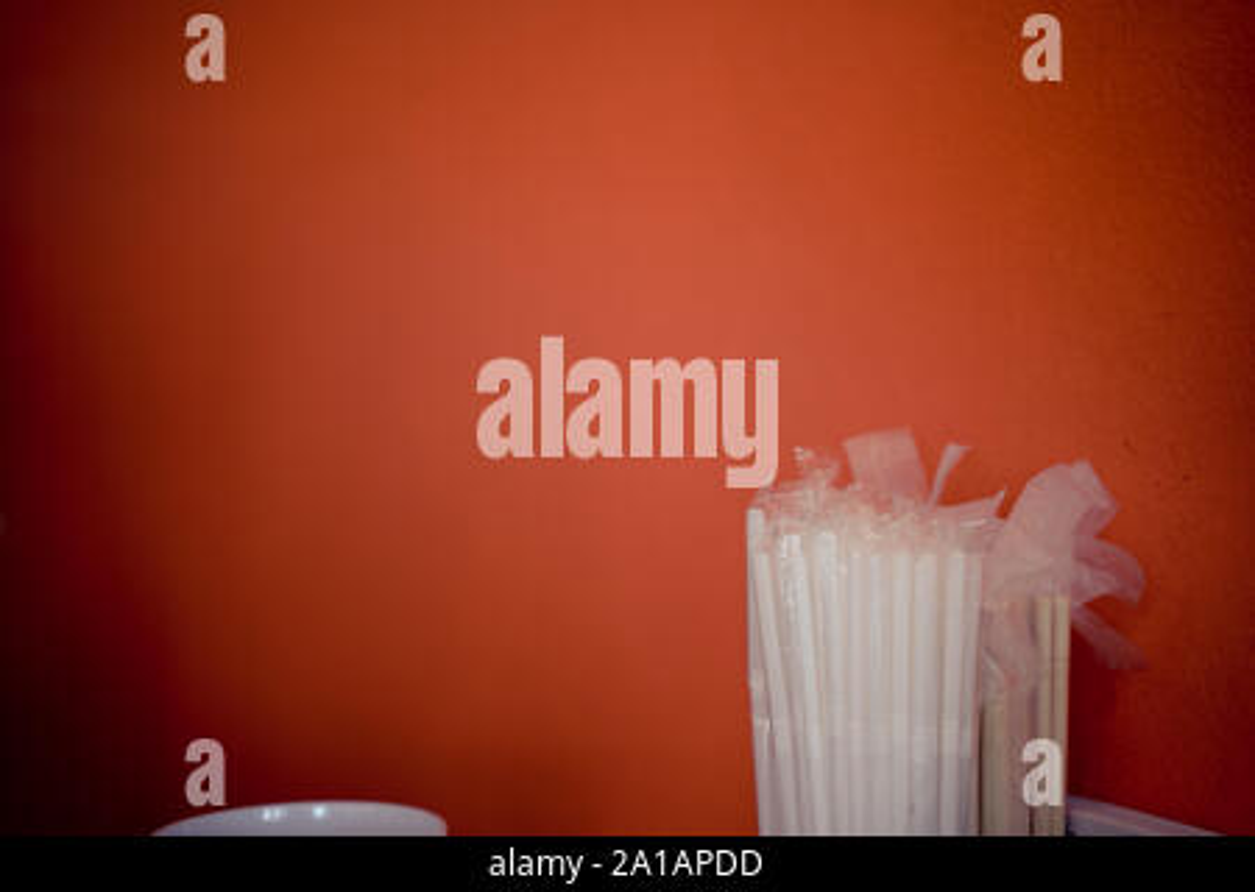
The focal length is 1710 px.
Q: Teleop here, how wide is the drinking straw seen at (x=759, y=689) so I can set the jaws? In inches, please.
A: ~0.2 in
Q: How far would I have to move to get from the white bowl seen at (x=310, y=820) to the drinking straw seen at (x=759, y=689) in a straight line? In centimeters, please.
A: ~19.4 cm
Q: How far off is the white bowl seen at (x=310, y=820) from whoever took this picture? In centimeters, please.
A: ~70.2 cm
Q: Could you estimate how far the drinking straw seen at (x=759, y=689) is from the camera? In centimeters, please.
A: ~66.3 cm
